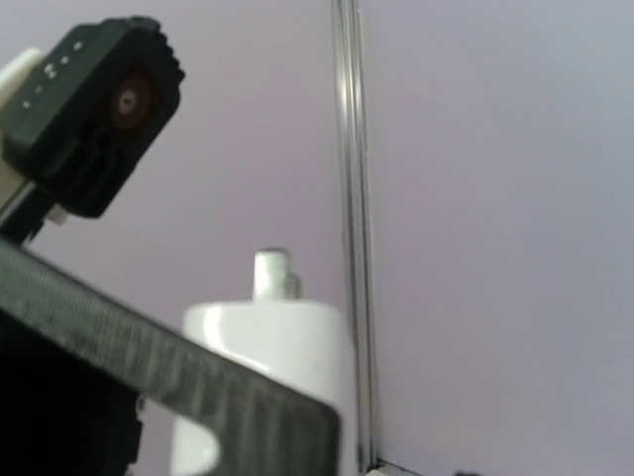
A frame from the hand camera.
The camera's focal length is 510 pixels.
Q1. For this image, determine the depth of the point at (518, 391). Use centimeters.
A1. approximately 64.1 cm

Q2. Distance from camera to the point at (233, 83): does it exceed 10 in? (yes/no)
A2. yes

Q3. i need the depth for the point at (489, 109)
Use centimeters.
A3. approximately 63.0 cm

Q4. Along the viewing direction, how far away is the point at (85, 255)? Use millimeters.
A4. approximately 462 mm

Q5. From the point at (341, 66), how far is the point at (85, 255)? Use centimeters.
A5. approximately 47.4 cm

